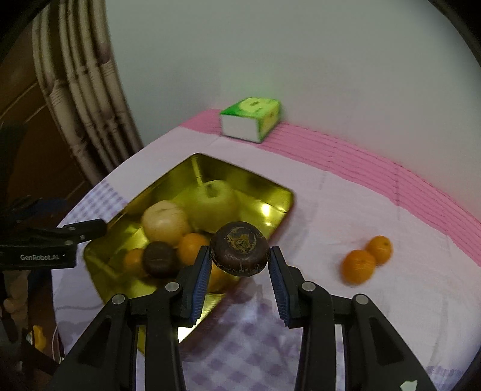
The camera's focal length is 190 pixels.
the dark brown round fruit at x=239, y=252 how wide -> 3.8 cm
